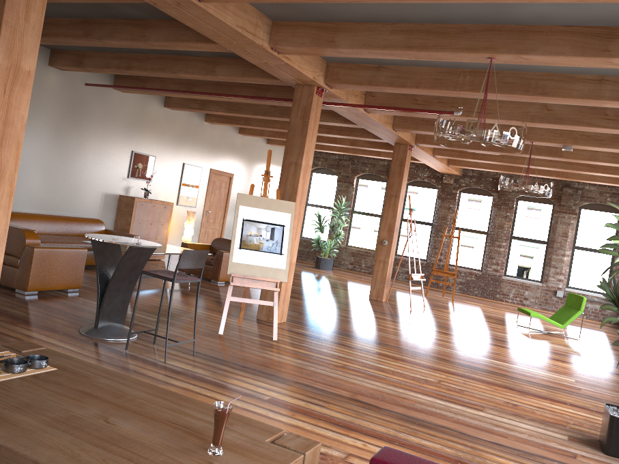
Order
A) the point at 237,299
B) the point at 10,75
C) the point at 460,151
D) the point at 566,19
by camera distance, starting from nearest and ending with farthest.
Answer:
1. the point at 10,75
2. the point at 566,19
3. the point at 237,299
4. the point at 460,151

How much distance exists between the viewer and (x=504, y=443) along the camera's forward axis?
461 centimetres

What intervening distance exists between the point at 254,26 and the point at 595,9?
3.09 metres

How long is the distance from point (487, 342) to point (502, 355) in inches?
31.5

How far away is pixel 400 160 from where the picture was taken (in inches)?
460

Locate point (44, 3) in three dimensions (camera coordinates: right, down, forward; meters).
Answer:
(-1.74, -1.50, 3.91)

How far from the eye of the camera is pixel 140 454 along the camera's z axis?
2.12 m

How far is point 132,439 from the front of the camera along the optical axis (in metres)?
2.23

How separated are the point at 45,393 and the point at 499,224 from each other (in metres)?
14.3

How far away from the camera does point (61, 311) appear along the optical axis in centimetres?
646

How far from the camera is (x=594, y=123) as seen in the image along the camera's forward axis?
7.61 meters

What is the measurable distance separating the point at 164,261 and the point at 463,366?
7.12 m

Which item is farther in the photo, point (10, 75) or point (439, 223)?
point (439, 223)

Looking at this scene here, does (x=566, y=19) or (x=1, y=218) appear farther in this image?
(x=566, y=19)

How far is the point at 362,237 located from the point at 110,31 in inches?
437

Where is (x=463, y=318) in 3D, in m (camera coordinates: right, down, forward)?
(2.86, 1.61, 11.35)

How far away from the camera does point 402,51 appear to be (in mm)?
5671

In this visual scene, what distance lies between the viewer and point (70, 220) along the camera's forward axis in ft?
33.6

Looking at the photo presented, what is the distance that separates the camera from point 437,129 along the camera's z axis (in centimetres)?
539

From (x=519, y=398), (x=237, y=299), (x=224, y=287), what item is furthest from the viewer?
(x=224, y=287)

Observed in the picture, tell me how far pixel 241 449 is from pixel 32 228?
8358 mm

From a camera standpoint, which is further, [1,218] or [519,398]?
[519,398]

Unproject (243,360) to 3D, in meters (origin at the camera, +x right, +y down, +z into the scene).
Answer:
(-0.62, 1.21, 5.72)
